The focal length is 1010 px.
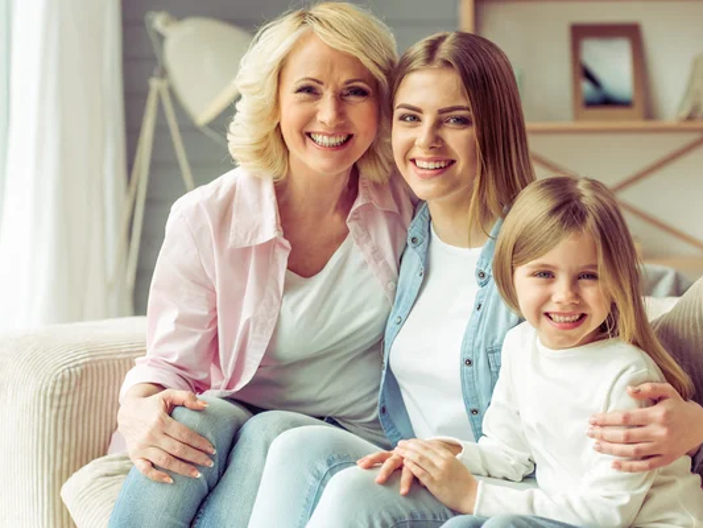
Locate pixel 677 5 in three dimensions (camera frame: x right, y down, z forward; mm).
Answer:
(1221, -966, 3796)

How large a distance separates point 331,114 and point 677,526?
2.86 feet

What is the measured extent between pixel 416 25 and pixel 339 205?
229 centimetres

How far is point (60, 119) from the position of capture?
2.89 m

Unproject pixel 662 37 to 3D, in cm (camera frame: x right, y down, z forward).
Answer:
(117, -85, 380)

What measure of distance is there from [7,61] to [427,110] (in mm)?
1741

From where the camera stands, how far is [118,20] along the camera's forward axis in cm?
399

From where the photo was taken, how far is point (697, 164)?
153 inches

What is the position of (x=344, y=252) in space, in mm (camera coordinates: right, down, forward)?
(-12, -20, 1850)

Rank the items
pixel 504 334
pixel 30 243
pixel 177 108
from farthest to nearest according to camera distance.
pixel 177 108, pixel 30 243, pixel 504 334

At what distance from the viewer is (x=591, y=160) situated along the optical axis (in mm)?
3894

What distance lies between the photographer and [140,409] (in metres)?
1.66

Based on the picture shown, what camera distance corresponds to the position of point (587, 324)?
54.3 inches

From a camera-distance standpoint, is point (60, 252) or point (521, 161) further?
point (60, 252)

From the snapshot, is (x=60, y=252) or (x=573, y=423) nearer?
(x=573, y=423)

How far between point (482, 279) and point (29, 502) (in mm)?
904

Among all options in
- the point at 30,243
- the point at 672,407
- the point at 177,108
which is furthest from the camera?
the point at 177,108

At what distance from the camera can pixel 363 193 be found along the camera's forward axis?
1.89m

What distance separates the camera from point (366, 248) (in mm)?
1852

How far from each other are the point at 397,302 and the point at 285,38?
0.51m

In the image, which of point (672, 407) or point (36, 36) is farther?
point (36, 36)

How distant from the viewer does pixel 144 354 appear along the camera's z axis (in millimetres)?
1954

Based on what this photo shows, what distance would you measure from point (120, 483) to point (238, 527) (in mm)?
301
